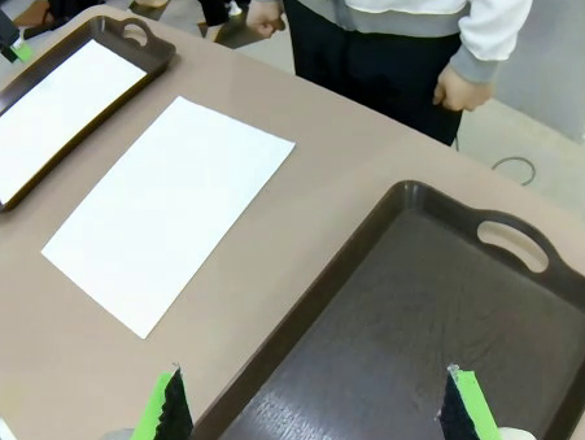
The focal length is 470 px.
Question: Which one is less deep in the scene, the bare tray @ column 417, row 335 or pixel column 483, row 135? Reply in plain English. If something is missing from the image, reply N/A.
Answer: Of pixel column 483, row 135 and the bare tray @ column 417, row 335, the one nearer the lens is the bare tray @ column 417, row 335.

